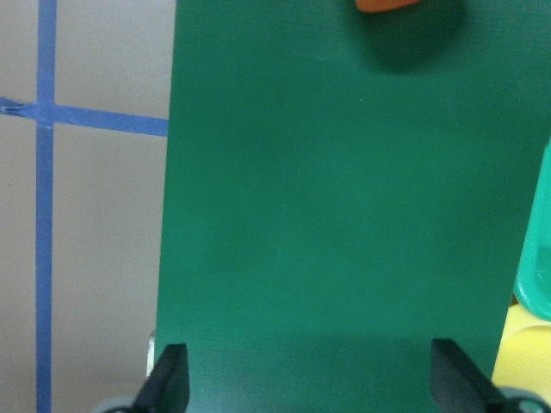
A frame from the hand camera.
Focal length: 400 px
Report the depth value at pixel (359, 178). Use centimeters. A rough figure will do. 16 cm
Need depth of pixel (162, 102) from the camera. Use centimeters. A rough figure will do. 23 cm
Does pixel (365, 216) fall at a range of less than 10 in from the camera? Yes
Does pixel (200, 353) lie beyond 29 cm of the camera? No
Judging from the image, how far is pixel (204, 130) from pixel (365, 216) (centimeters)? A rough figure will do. 7 cm
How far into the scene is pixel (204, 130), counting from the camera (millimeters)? 158 mm
